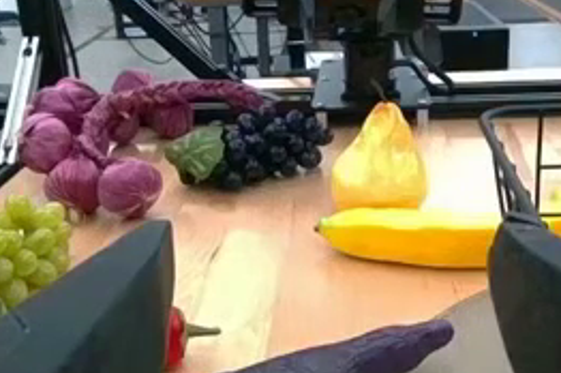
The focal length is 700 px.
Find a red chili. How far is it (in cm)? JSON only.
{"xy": [187, 335], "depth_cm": 38.9}
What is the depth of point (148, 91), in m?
0.748
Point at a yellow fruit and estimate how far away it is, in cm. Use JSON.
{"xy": [425, 239], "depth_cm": 46.2}
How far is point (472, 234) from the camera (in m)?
0.455
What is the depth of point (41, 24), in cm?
78.3
